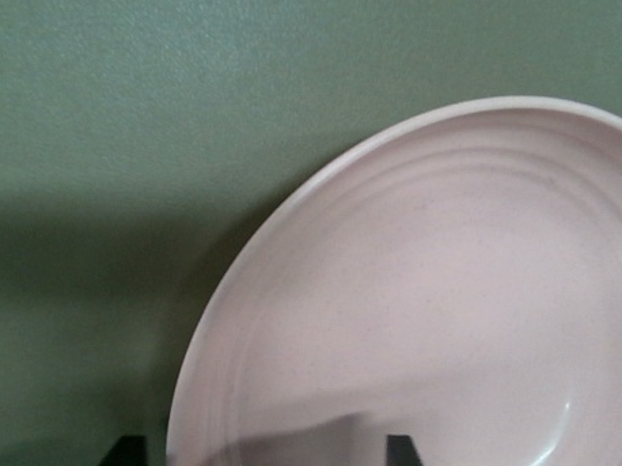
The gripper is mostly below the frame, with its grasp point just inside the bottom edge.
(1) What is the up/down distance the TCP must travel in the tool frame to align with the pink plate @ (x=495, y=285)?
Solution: 5 centimetres up
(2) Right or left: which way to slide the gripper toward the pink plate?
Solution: right
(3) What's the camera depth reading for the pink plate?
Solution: about 17 centimetres
